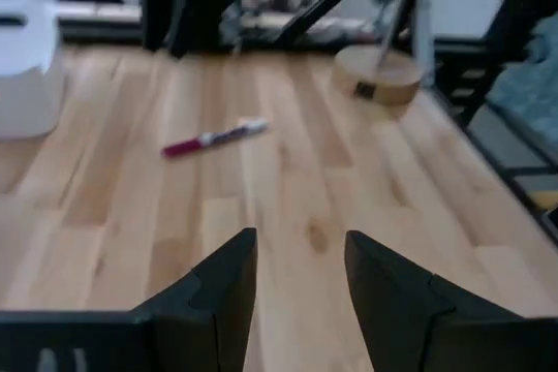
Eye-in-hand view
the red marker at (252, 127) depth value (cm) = 43.1
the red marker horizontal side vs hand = left
